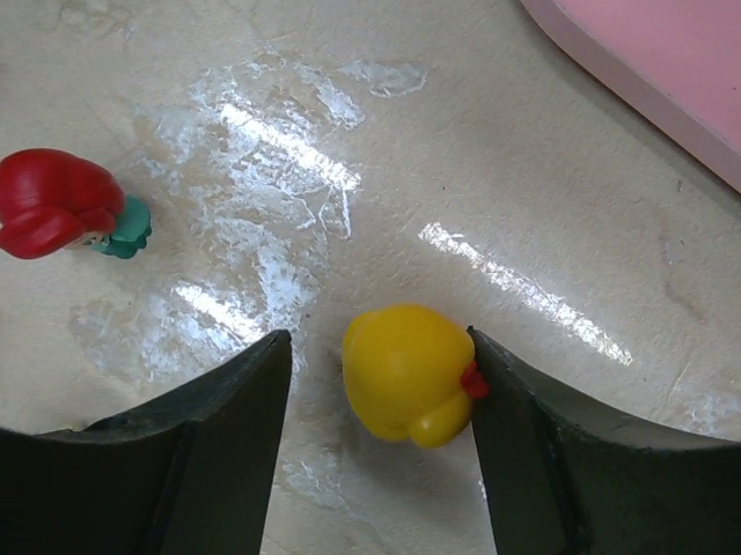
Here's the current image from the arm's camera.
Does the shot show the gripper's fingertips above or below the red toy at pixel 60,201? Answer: Below
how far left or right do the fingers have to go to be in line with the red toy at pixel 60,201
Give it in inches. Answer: 3.7 inches left
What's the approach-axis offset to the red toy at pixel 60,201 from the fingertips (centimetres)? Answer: 2.3 centimetres
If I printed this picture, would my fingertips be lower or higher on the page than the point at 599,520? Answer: Higher
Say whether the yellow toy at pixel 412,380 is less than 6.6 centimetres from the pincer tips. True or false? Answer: True
